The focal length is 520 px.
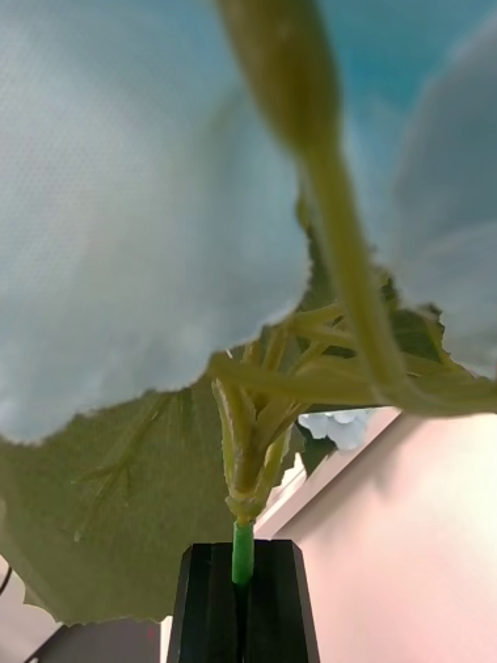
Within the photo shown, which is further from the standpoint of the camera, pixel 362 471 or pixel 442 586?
pixel 362 471

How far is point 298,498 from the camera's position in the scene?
573 mm

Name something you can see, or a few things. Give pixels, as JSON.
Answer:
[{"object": "pale blue petals", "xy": [96, 208]}]

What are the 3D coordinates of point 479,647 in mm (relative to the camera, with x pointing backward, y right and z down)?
(-355, 152, 209)

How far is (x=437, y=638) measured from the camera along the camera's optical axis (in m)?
0.381

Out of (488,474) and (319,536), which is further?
(319,536)

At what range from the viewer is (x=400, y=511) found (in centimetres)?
49.2

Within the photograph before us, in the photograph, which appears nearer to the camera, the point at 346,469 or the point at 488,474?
the point at 488,474

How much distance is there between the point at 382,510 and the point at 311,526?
0.097 meters

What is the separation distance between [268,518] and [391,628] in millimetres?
189

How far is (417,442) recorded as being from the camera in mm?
540

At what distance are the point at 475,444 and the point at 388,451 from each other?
0.106 metres

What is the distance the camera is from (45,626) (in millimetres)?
2733

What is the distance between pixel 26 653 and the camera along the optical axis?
2753mm

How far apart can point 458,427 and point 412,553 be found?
0.424ft

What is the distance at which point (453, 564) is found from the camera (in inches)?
16.23

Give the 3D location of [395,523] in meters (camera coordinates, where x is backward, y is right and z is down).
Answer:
(-0.488, 0.135, 0.176)

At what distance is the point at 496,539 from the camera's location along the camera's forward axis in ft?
1.309
